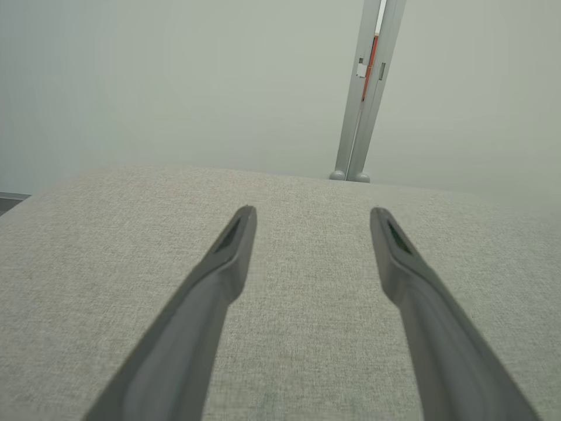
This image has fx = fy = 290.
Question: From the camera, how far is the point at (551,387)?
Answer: Depth: 169 millimeters.

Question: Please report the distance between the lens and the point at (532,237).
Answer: Estimated at 305 millimeters.

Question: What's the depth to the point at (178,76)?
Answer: It's roughly 635 millimeters from the lens.

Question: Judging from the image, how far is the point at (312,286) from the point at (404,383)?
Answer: ~91 millimeters

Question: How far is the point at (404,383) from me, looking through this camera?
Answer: 173 millimeters from the camera.

